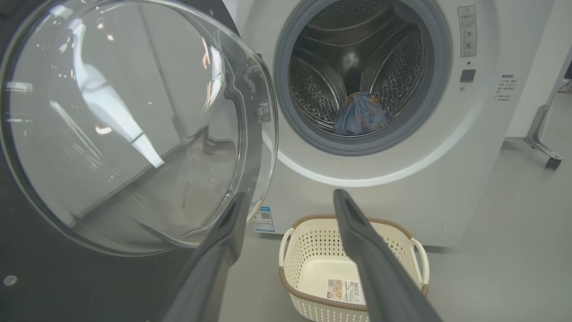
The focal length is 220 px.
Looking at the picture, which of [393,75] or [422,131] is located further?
[393,75]

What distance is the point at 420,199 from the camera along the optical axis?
51.4 centimetres

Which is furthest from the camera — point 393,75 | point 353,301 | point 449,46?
point 393,75

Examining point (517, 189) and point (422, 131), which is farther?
point (517, 189)

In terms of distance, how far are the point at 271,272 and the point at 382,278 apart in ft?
1.956

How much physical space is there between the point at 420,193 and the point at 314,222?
0.261 metres

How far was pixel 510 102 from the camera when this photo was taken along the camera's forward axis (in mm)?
372

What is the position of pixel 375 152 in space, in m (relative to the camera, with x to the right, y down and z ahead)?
(0.202, -0.044, 0.495)

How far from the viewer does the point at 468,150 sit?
0.432m

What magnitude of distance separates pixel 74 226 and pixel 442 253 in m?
0.766

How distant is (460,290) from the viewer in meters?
0.506

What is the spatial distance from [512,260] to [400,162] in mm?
442

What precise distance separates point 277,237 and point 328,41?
0.659m

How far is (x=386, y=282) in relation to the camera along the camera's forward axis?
62mm

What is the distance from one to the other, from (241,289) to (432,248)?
0.545m

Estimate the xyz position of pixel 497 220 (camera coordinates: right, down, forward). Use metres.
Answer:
(0.680, 0.155, 0.677)

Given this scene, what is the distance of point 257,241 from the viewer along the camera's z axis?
2.294ft

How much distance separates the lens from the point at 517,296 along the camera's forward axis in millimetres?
477

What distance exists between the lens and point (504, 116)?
0.387m

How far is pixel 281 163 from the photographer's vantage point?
0.540m

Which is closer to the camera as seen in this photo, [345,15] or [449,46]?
[449,46]

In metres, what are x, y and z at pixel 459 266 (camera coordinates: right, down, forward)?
(0.456, 0.248, 0.559)

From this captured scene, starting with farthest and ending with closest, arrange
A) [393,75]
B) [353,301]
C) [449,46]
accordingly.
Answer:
[393,75] → [353,301] → [449,46]
